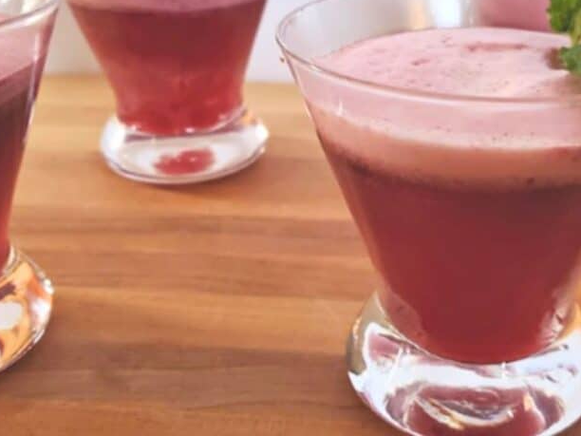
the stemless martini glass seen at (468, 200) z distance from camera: 36.7 centimetres
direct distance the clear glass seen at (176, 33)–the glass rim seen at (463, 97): 20.8 centimetres
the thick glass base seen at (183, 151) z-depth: 55.3 centimetres
